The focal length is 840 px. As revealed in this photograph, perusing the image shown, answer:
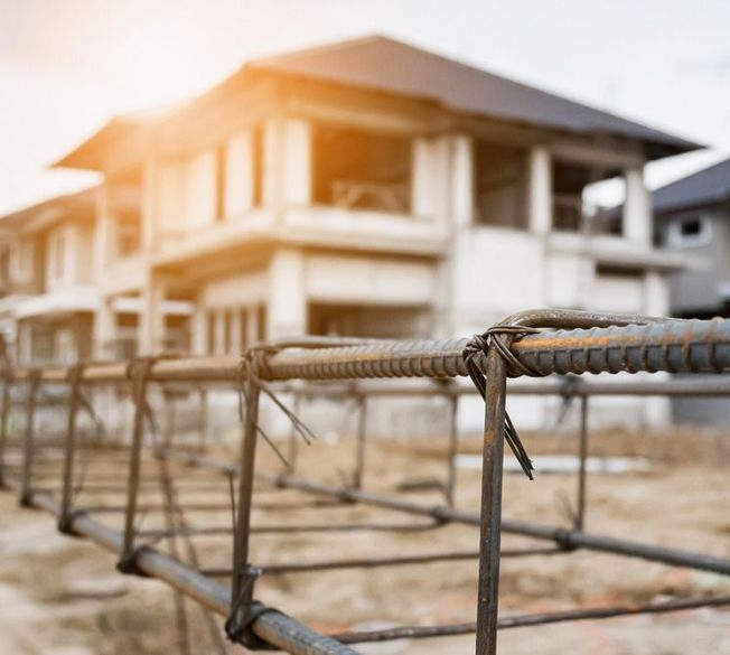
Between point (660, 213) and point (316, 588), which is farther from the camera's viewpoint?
point (660, 213)

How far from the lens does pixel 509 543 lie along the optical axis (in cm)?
571

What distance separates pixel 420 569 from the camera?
4.82 metres

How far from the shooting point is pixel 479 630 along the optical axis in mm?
1247

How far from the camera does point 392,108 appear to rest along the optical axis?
1767 cm

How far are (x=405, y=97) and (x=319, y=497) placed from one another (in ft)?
36.9

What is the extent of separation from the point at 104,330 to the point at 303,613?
68.7 feet

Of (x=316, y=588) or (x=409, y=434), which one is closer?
(x=316, y=588)

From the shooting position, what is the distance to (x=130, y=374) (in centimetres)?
283

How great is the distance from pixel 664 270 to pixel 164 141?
12821 mm

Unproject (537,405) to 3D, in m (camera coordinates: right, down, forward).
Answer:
(3.92, 1.77, 19.06)

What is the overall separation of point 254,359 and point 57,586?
277 centimetres

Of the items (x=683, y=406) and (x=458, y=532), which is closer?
(x=458, y=532)

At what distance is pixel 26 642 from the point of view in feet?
10.8

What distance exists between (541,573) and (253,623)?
10.2 feet

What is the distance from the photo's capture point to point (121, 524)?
6.05m

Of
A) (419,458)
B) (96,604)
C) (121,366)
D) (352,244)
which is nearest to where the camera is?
(121,366)

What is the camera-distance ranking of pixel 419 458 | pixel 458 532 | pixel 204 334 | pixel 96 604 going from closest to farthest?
pixel 96 604 → pixel 458 532 → pixel 419 458 → pixel 204 334

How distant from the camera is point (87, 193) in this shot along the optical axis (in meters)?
26.5

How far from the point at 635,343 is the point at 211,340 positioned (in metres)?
20.4

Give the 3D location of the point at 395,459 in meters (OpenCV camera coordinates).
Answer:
(0.46, 1.96, 12.52)

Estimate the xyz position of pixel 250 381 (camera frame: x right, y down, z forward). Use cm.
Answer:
(-28, 13, 205)

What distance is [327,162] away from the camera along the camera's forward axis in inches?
864
